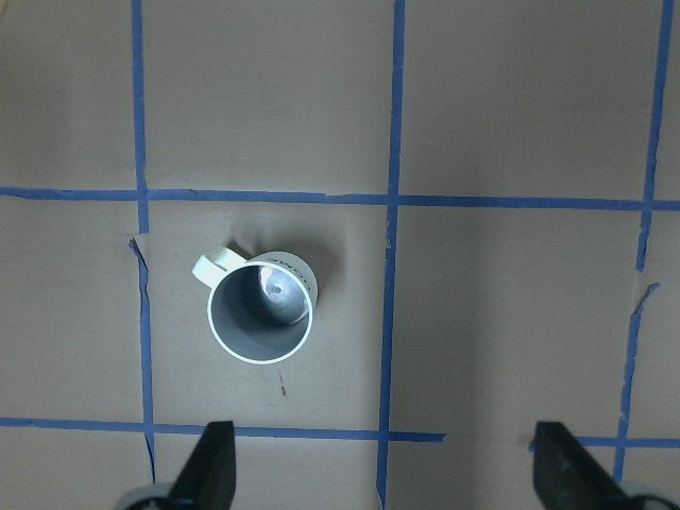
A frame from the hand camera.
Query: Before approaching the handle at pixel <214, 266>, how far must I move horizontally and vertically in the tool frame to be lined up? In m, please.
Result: 0.120 left and 0.022 up
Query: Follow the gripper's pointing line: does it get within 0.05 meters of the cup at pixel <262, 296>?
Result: no
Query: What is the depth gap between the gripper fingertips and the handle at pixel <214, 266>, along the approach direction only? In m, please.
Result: 0.246
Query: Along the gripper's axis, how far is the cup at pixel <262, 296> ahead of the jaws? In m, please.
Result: 0.327
